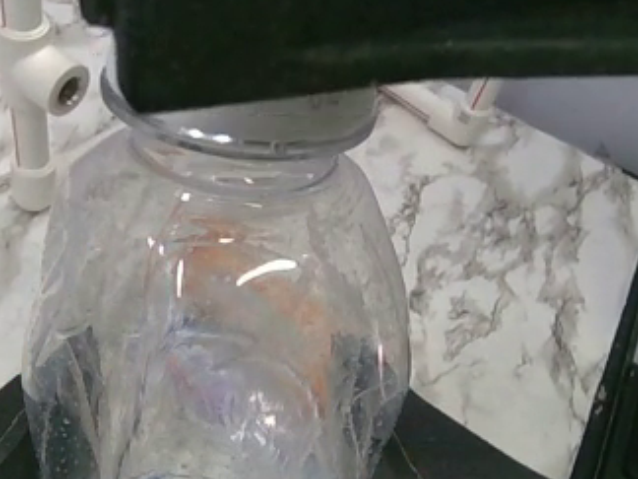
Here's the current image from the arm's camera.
> From where this photo was taken, how far away is the surface at 532,109?
A. 35.0 inches
B. 23.8 inches
C. 16.3 inches
A.
> Tell me if the surface at 58,452 is beyond 5 inches from the camera.
A. Yes
B. No
B.
> Determine whether the surface at 522,133 is positioned farther from the camera than the surface at 10,184.
A. Yes
B. No
A.
> Need depth of the surface at 286,125 from the camera.
A. 1.8 inches
B. 3.3 inches
B.
> depth from camera for the surface at 424,170
A. 62.8 inches
B. 284.6 inches
C. 133.7 inches
D. 29.5 inches
D.
> What distance separates the surface at 221,409 from the camera?
A. 3.4 inches
B. 7.2 inches
A.
